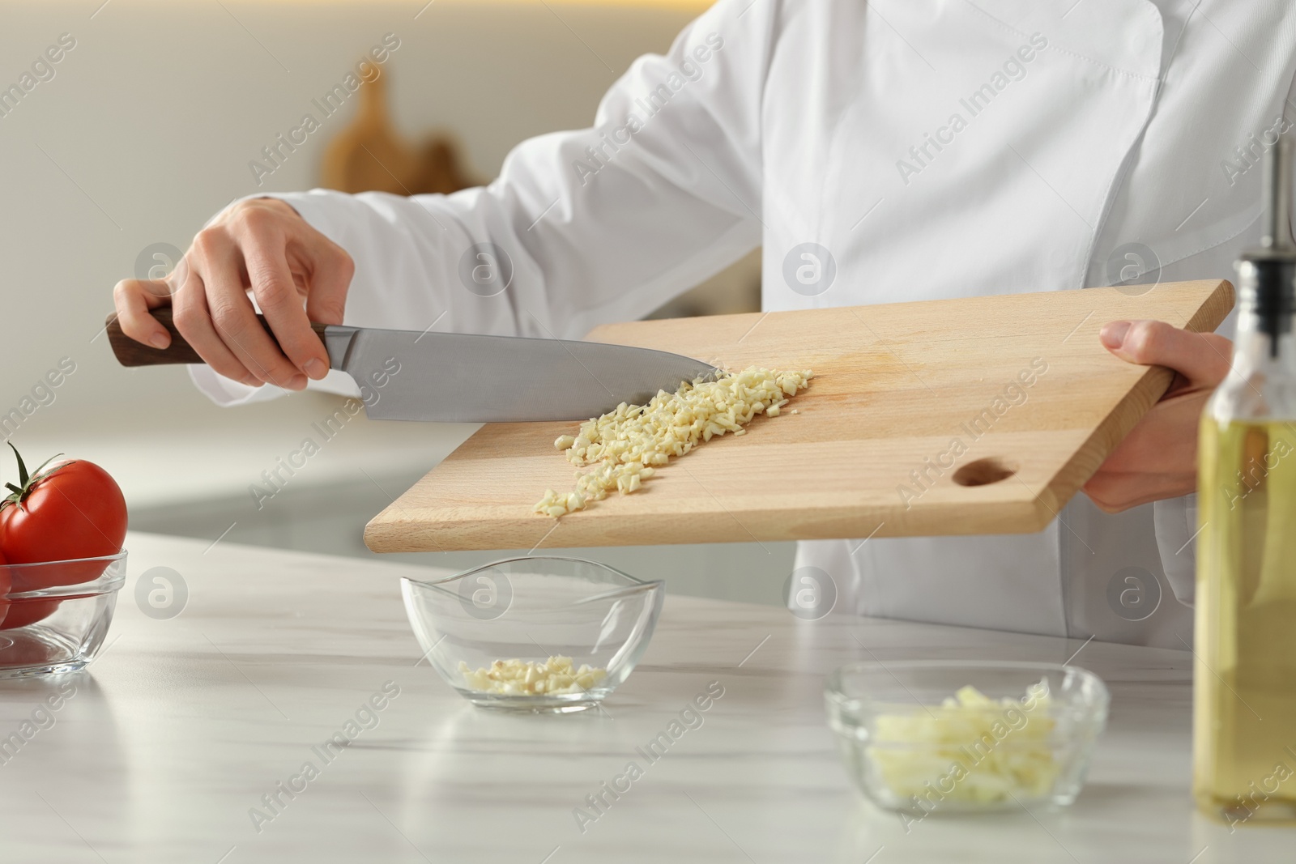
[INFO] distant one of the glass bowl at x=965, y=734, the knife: the knife
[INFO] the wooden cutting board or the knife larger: the wooden cutting board
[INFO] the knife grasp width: 4.8 cm
